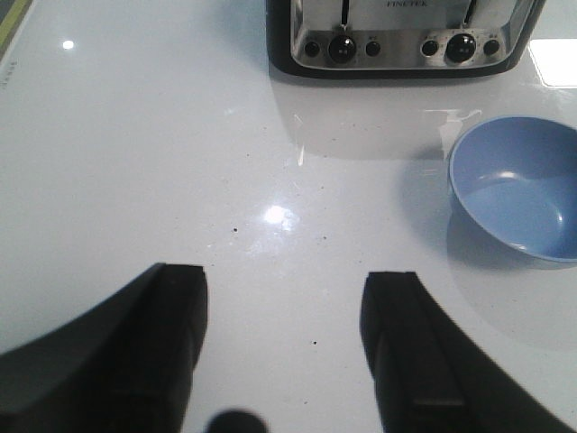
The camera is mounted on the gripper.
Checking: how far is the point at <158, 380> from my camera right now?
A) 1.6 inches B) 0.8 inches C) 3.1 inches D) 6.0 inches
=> C
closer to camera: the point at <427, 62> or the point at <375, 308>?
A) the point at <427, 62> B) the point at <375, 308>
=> B
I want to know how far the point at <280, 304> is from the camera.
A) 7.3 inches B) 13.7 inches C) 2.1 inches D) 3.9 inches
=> B
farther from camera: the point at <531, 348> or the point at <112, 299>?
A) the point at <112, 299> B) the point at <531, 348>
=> B
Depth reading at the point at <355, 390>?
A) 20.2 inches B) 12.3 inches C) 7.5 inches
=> B
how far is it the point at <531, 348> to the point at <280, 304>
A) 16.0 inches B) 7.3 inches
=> B
